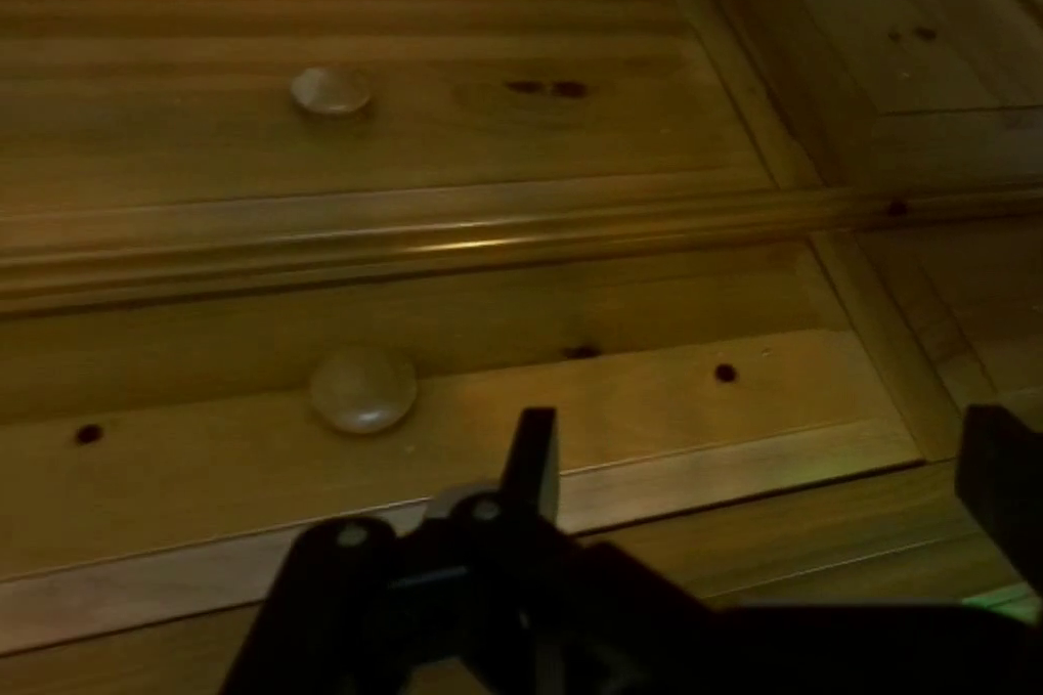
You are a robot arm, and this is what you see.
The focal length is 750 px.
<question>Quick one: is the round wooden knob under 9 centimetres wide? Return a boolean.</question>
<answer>True</answer>
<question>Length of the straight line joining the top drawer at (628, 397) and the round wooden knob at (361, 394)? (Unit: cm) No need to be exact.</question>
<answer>12 centimetres.</answer>
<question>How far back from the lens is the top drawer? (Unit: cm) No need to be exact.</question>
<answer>36 centimetres.</answer>
